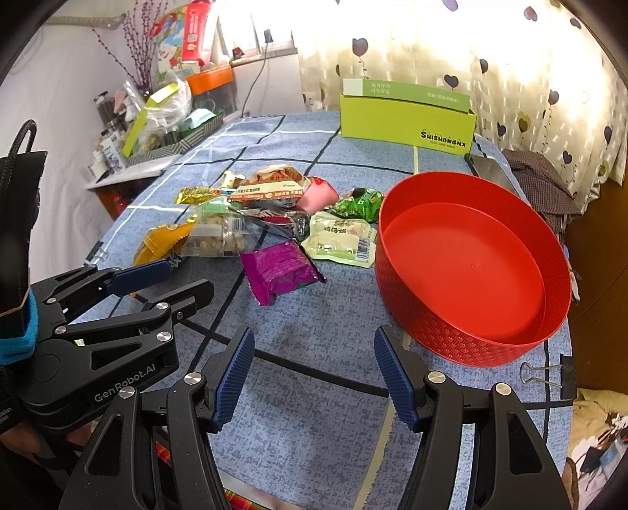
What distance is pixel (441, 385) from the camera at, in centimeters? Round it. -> 7
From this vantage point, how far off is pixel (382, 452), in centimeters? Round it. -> 13
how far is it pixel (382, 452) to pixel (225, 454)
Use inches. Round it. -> 4
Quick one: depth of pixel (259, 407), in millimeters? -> 157
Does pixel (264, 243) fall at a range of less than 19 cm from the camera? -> no
